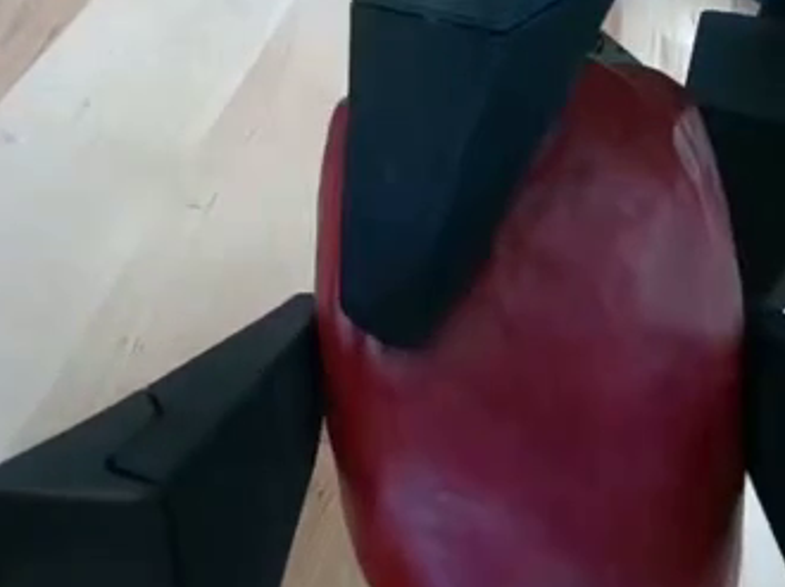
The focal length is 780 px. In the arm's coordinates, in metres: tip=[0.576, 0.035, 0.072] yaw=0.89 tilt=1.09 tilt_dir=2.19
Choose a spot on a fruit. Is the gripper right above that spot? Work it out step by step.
Fruit: at (538, 336)
Going straight down, the gripper lands at: (528, 328)
Offset right in the image ≈ -0.011 m
Offset up in the image ≈ -0.013 m
Image right, in the arm's axes = (cos(yaw), sin(yaw)) = (cos(0.89), sin(0.89)) = (0.629, 0.777)
Image up, in the arm's axes = (-sin(yaw), cos(yaw)) = (-0.777, 0.629)
Move = offset right × image right + offset up × image up = -0.011 × (0.629, 0.777) + (-0.013) × (-0.777, 0.629) = (0.003, -0.017) m
Goal = tip + move = (0.576, 0.035) + (0.003, -0.017) = (0.579, 0.018) m
Length of the move = √(0.003² + (-0.017)²) = 0.017 m
Lined up (within 0.02 m)? 0.017 < 0.02, so yes
